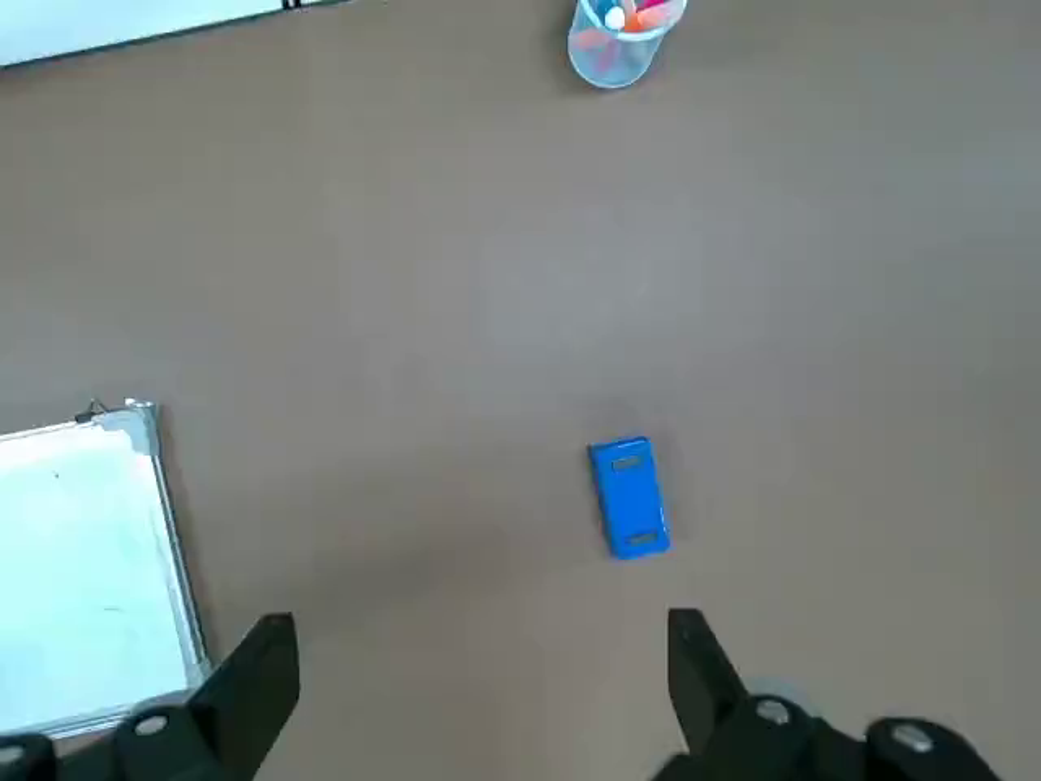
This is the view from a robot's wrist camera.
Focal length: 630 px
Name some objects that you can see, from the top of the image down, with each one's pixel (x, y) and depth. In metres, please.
- marker: [589, 38]; 0.531 m
- clear plastic cup: [605, 57]; 0.545 m
- blue plastic box: [635, 521]; 0.580 m
- small whiteboard: [100, 620]; 0.600 m

